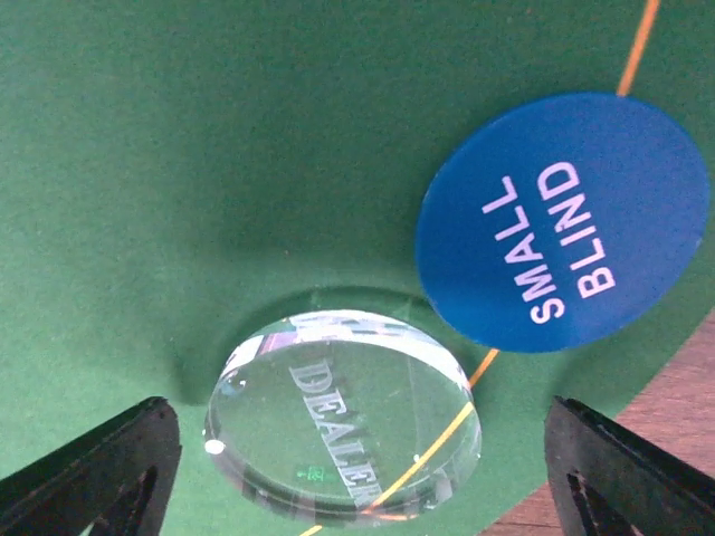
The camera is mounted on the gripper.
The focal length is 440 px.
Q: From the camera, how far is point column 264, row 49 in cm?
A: 6.6
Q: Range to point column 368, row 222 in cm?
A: 7.9
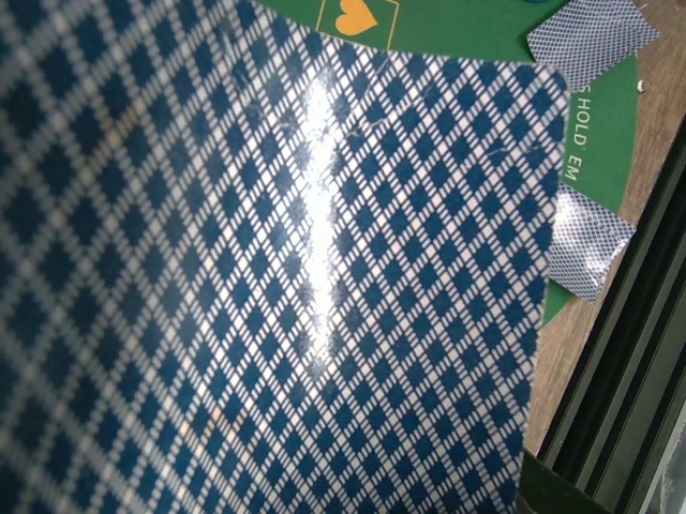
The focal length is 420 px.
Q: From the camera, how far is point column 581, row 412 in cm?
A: 32.7
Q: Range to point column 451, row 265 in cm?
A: 5.1
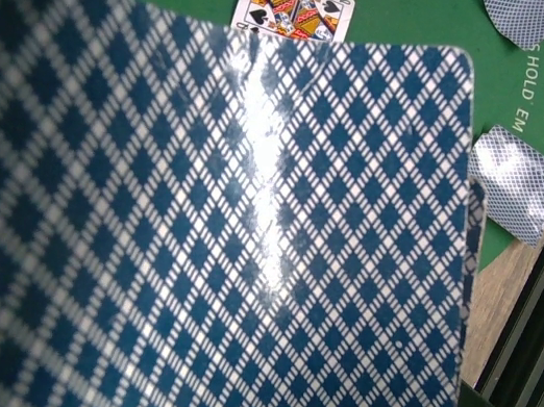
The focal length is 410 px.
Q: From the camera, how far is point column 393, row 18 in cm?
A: 32.4
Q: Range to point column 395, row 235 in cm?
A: 5.3
